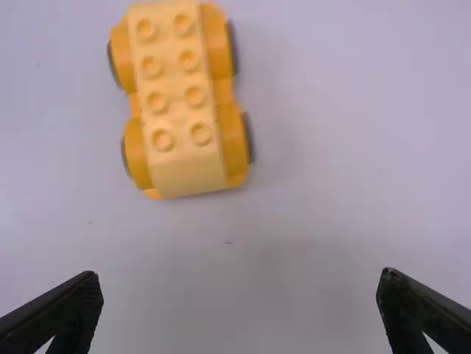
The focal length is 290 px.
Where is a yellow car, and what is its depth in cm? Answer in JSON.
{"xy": [178, 99], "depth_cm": 12.5}
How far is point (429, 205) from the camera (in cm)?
16.2
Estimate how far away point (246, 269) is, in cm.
15.9
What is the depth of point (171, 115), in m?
0.123
